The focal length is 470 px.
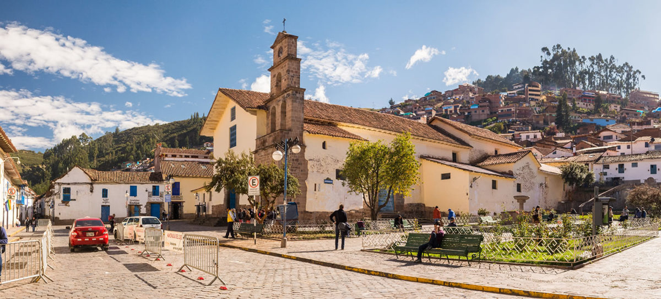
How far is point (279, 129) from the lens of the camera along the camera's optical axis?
102 feet

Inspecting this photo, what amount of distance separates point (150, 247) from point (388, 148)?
16865mm

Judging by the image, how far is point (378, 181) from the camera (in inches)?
1141

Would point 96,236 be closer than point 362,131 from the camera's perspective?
Yes

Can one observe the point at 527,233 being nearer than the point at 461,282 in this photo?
No

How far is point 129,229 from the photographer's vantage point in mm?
22625

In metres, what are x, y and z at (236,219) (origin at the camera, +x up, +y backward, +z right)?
(-4.18, -28.11, -5.62)

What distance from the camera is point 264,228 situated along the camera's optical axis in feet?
82.6

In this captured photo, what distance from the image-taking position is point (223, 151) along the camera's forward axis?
1644 inches

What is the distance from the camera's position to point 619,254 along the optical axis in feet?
51.1

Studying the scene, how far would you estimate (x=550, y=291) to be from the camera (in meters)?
9.42

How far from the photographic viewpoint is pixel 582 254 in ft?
43.7

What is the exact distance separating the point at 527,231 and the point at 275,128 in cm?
2101

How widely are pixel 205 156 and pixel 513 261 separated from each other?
6158 centimetres

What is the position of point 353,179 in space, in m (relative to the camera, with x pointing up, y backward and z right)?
(-1.84, -28.95, 1.40)

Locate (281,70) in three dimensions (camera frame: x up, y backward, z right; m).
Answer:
(5.41, -32.56, -3.36)

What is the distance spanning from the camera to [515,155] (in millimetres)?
45312

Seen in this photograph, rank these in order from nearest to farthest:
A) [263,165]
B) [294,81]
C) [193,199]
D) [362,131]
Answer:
[263,165] < [294,81] < [362,131] < [193,199]

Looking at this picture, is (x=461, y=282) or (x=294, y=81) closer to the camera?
(x=461, y=282)

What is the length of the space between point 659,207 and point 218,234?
3278cm

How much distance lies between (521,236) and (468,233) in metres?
1.67

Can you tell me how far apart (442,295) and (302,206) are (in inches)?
879

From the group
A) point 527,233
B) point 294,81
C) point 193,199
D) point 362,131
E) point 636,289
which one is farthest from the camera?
point 193,199
